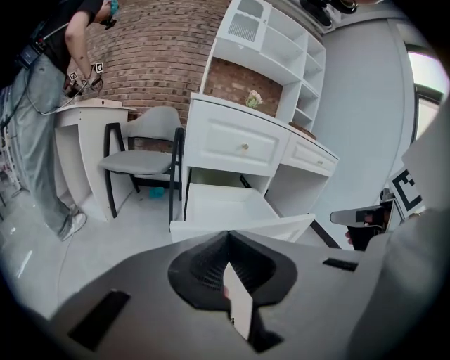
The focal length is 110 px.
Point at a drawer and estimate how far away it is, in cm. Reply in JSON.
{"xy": [226, 139], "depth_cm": 34.9}
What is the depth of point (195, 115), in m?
0.29
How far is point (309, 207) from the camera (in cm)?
77.5
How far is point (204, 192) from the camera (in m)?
0.48
